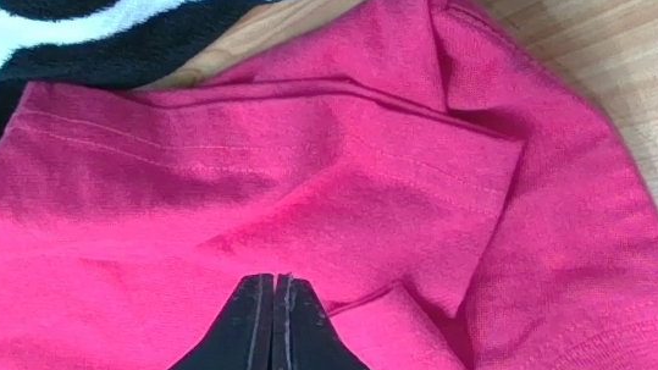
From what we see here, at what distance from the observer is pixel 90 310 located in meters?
0.31

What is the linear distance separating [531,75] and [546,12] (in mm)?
25

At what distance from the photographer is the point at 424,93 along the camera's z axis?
226mm

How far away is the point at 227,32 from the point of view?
0.26 m

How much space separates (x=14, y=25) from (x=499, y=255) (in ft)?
0.51

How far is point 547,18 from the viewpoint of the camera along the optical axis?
0.753 feet

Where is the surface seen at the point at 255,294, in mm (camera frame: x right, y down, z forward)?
(-12, 18, 130)

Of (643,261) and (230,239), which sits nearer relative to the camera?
(643,261)

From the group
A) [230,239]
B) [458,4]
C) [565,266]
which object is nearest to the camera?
[458,4]

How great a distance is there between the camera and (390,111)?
232 millimetres

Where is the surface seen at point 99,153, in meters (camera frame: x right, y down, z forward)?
(-0.074, -0.010, 0.248)

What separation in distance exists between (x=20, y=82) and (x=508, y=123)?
16.4 cm

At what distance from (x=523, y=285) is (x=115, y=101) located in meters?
0.14

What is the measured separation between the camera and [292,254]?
256mm

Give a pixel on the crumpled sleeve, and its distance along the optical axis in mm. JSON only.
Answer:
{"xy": [530, 222], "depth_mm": 233}

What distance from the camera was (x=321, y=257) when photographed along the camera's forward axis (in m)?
0.25

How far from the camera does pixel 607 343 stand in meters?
0.23

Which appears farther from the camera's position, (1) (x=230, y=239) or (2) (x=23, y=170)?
(1) (x=230, y=239)
